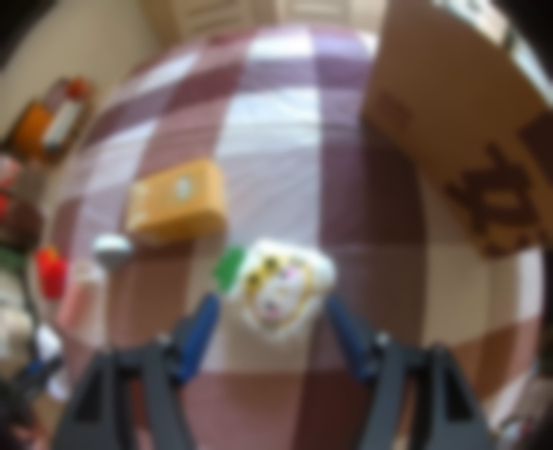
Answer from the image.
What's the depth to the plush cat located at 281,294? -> That's 129 millimeters.
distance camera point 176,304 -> The camera is 166 millimeters from point 176,304.
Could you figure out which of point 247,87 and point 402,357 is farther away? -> Point 247,87 is further away.
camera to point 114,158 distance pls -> I'd estimate 221 millimeters.
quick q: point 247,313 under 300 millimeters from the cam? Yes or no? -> Yes.
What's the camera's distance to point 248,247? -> 172 millimeters from the camera.
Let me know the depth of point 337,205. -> That's 174 millimeters.
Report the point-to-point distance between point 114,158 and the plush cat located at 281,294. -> It comes to 286 millimeters.
